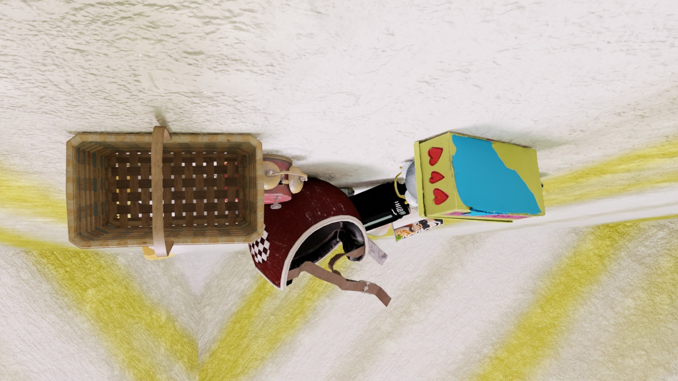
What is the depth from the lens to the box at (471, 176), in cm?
76.5
